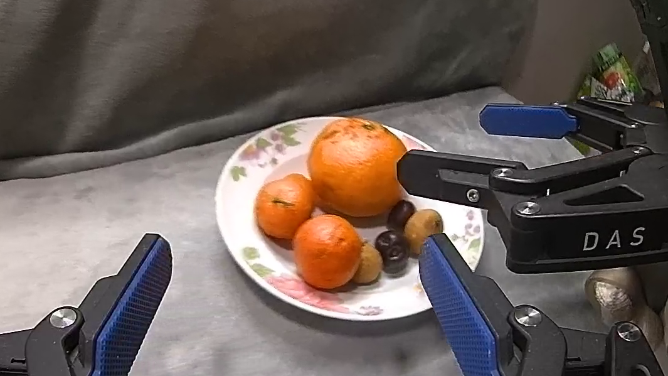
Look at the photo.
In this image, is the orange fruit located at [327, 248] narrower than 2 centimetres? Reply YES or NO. NO
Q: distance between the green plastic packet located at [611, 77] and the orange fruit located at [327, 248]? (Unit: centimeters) 73.2 centimetres
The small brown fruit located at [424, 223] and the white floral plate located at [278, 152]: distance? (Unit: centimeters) 12.1 centimetres
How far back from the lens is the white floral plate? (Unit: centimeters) 29.2 centimetres
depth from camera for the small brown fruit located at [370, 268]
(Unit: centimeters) 21.6 centimetres
